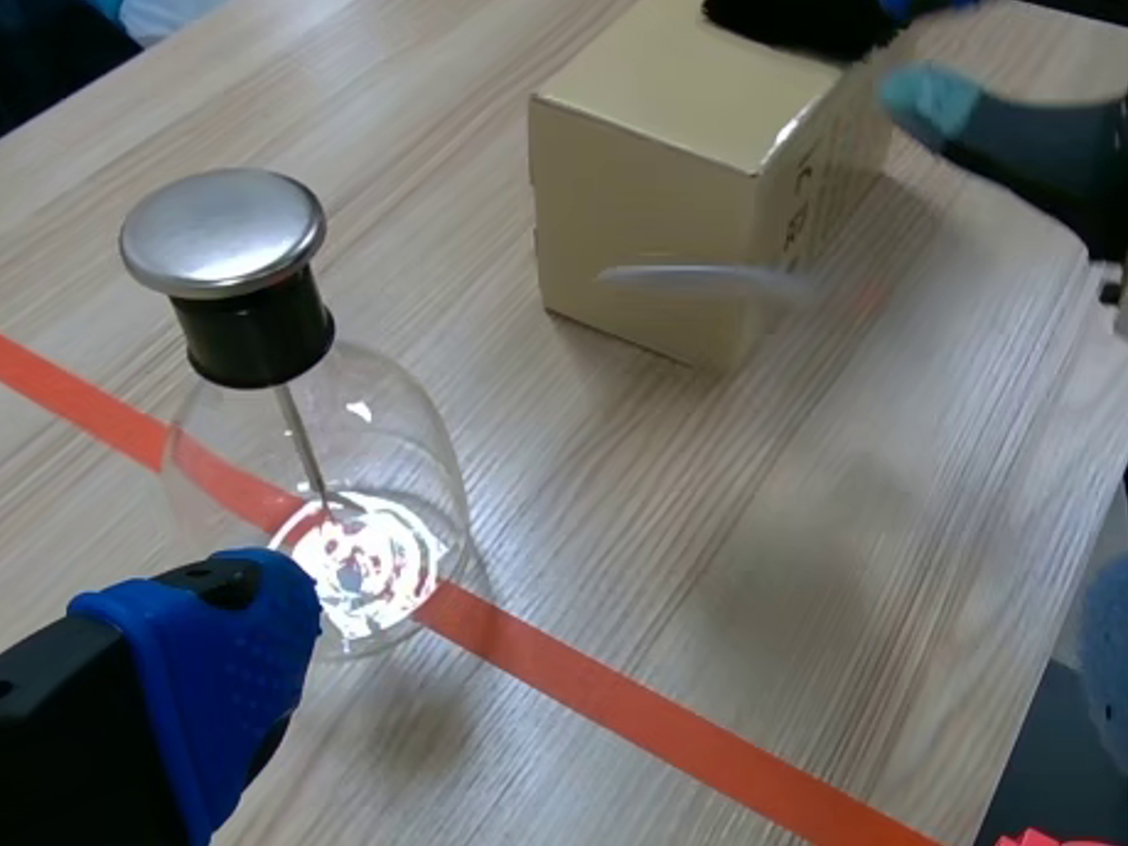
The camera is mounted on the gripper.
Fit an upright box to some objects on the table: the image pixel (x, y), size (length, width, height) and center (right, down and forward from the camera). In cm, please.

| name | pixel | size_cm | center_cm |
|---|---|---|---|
| clear glass bottle | [288, 436] | [7.9, 5.9, 15.5] | [-7.8, 1.1, 30.2] |

